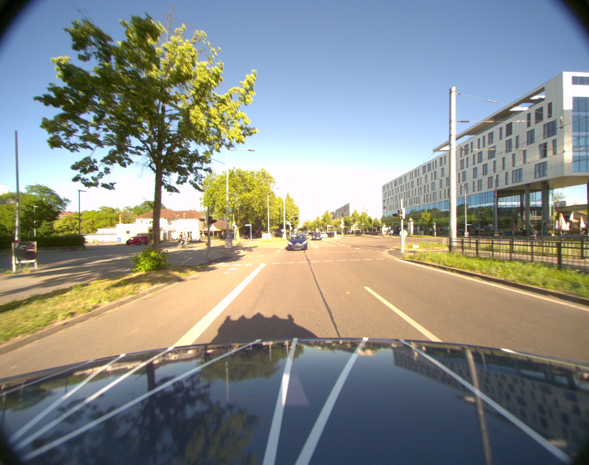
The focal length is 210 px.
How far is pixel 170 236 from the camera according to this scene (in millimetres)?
55534

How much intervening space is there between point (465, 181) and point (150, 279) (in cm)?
7274

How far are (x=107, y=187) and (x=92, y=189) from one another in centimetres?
49

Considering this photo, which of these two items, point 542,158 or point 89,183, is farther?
point 542,158

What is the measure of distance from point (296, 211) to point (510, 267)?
47952 mm

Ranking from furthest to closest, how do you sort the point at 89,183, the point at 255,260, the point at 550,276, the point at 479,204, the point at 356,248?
the point at 479,204
the point at 356,248
the point at 255,260
the point at 89,183
the point at 550,276

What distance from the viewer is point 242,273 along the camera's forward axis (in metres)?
8.95

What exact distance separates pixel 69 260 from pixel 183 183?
11257mm

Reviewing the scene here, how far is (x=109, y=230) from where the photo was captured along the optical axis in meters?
73.1

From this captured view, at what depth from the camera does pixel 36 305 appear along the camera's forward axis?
4896 mm

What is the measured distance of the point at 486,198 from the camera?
1982 inches

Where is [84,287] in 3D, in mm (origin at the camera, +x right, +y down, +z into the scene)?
(-6724, 1685, 6588)

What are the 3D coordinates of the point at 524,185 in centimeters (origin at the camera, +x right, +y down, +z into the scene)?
(4664, -1005, 4210)

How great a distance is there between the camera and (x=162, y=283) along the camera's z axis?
706 centimetres

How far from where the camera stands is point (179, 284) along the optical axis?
7372mm

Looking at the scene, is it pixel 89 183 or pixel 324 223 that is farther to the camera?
pixel 324 223

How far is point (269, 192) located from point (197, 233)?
2545cm

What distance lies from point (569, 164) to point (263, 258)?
5580cm

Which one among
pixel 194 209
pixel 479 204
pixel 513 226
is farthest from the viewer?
pixel 194 209

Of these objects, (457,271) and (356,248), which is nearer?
(457,271)

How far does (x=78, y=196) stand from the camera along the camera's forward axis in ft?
71.4

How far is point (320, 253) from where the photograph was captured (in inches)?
628

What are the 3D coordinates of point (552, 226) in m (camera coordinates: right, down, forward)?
(59.91, -1.97, 48.32)
